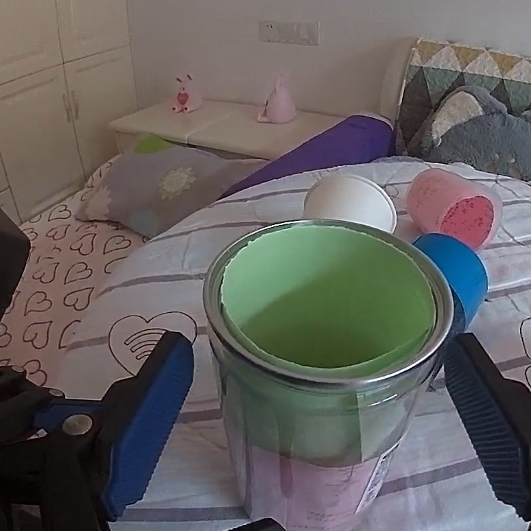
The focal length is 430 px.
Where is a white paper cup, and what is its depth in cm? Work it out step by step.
Pixel: (349, 198)
Opposite edges: (307, 193), (395, 208)
Span in the image = √((395 - 307)² + (208 - 193)²) = 89 px
Real span ≈ 6.7 cm
Distance = focal length · real span / span in the image = 430 · 6.7 / 89 = 32.4 cm
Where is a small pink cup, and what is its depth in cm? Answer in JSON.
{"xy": [452, 204], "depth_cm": 32.1}
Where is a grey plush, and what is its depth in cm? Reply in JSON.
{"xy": [497, 143], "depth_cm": 88.0}
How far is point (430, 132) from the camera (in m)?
0.994
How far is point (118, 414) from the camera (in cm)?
7.7
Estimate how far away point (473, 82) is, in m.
1.006
